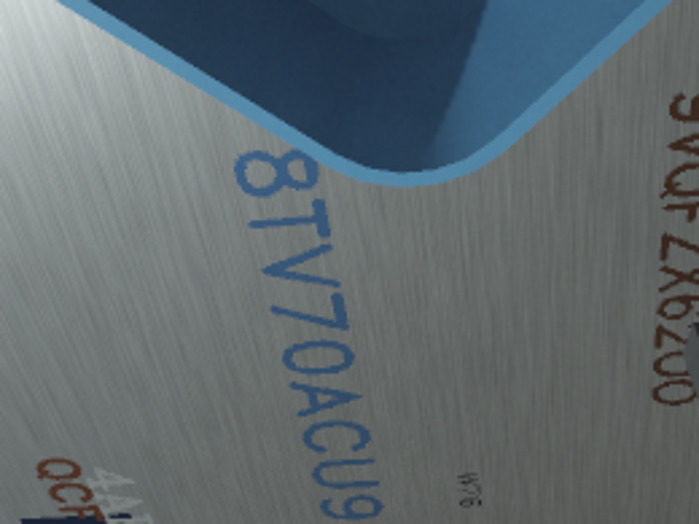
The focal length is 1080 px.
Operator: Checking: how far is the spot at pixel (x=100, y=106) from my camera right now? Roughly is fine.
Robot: 0.26 metres
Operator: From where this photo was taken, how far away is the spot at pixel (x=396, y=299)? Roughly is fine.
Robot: 0.30 metres
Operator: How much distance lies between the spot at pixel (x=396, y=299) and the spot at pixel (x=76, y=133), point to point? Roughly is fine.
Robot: 0.10 metres
